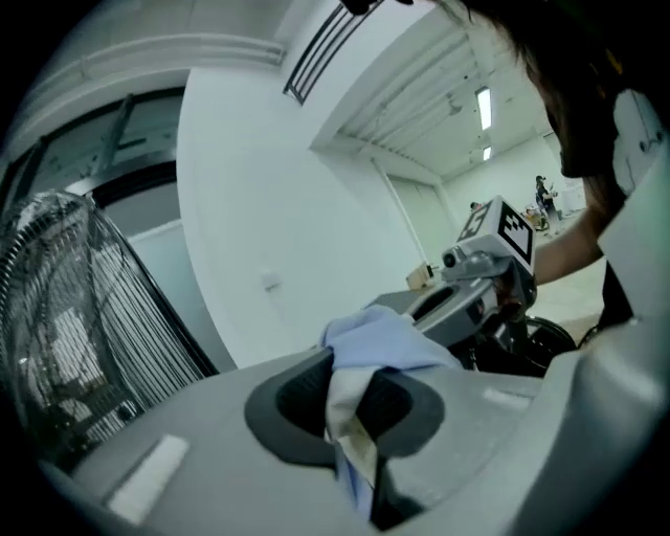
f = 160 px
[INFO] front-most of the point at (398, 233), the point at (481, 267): the point at (481, 267)
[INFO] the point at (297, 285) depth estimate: 38.7 inches
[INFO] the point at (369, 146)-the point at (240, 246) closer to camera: the point at (240, 246)
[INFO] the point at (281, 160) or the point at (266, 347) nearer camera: the point at (266, 347)
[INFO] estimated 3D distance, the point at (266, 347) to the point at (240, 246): 23.4 inches
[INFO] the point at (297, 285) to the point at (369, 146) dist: 85.9 inches
